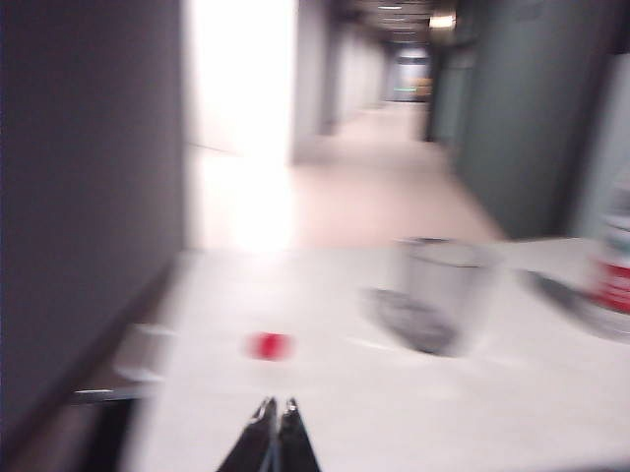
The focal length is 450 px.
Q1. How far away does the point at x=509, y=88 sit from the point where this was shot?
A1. 3.31 m

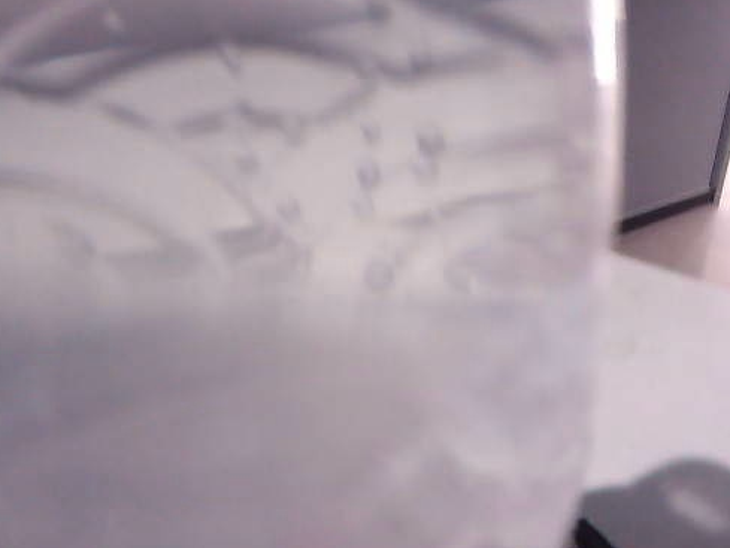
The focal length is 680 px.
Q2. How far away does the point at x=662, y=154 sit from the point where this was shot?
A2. 1.94 m

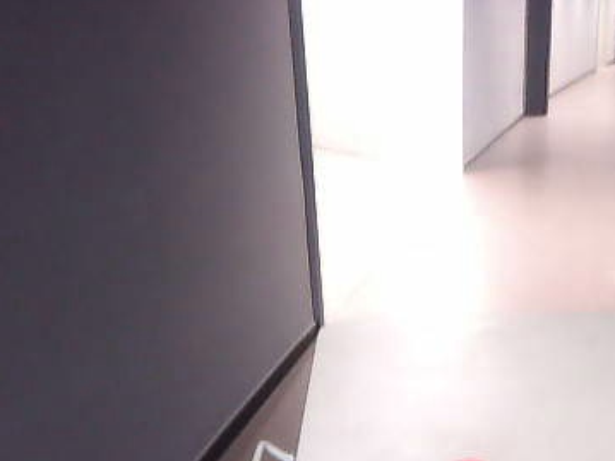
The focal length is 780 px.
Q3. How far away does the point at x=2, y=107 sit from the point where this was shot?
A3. 1.18 m

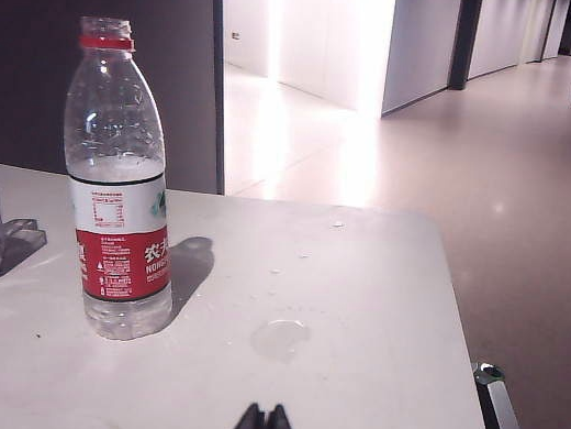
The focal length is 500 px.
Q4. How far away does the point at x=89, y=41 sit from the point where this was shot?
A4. 0.33 m

